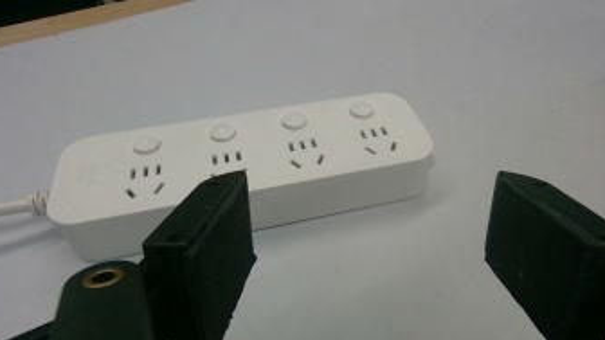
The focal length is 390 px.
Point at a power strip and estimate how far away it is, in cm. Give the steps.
Pixel: (332, 155)
Edge pixels: (48, 207), (427, 136)
Apparent size = sqrt((427 - 48)^2 + (207 - 136)^2) = 386 px
Physical size: about 19.9 cm
Distance from the camera = focal length * physical size / apparent size = 390 * 19.9 / 386 = 20.1 cm
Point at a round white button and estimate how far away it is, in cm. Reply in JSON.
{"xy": [224, 130], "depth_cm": 22.3}
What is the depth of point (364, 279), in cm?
19.8
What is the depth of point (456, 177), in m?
0.248
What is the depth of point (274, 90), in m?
0.310
